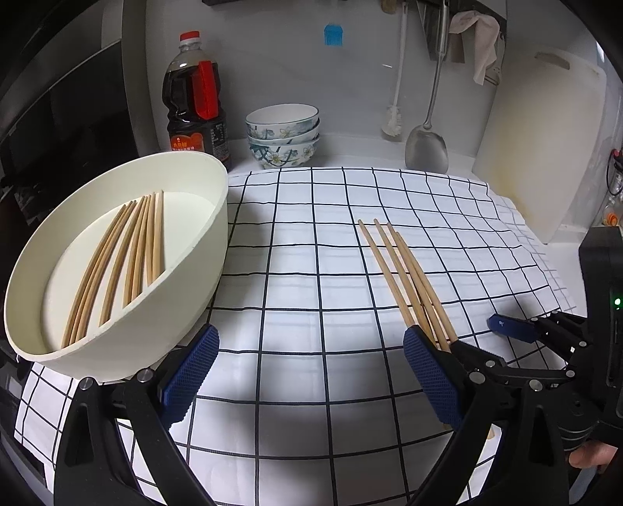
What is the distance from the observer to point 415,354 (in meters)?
0.095

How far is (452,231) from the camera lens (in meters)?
0.279

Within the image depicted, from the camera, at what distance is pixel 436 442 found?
0.114 meters

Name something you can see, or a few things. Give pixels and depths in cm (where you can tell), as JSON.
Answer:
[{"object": "white cutting board", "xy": [545, 148]}, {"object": "cream bowl", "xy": [187, 296], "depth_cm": 13.7}, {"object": "dark sauce bottle", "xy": [197, 105], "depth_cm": 27.3}, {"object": "brush", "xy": [395, 117], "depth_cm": 37.7}, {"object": "steel spatula", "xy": [426, 144], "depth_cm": 34.6}]

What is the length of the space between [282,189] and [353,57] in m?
0.288

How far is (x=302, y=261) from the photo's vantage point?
0.231m

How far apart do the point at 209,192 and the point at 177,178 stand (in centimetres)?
6.5

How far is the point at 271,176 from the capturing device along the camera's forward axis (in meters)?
0.327

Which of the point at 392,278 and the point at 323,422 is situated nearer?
the point at 323,422

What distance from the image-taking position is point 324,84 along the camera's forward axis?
345mm

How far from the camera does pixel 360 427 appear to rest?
0.419 ft

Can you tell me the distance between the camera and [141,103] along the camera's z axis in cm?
27.8

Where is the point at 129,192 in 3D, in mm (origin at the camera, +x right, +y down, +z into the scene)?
(-261, -98, 258)

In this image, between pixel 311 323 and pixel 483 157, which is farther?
pixel 483 157

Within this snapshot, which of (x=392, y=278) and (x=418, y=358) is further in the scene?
(x=392, y=278)

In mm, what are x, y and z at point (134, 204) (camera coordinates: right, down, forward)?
(-242, -77, 254)

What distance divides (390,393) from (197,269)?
15.7cm

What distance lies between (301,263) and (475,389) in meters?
0.188
